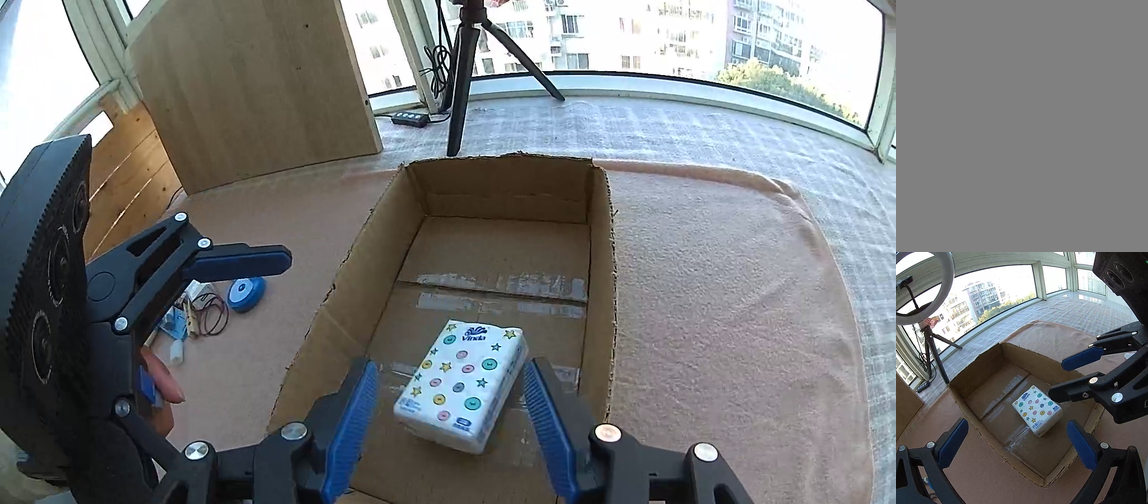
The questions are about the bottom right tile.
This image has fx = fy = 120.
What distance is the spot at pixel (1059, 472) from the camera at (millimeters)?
Looks like 100mm.
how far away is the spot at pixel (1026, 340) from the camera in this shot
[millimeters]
The depth is 387mm.
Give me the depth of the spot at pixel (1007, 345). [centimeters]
It's 27.5cm away.
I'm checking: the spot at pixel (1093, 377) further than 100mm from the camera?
no
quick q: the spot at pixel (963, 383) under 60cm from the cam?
yes
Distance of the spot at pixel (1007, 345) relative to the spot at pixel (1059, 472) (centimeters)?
Just about 26.6cm.
